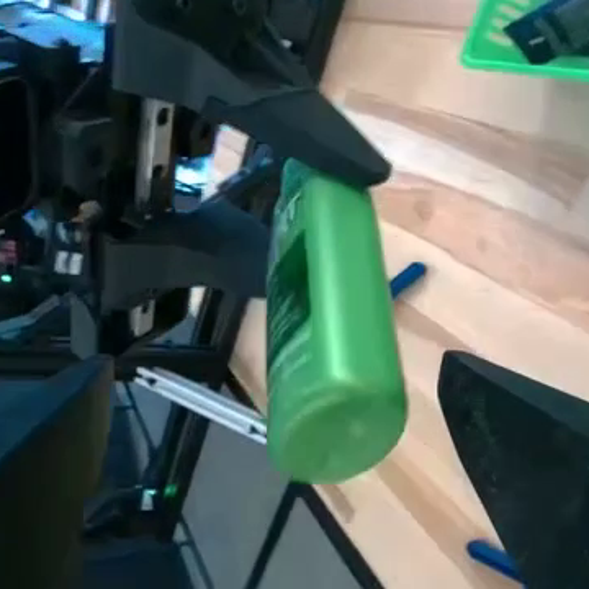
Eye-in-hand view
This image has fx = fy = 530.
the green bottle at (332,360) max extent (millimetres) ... 72
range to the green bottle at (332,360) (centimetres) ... 9.7
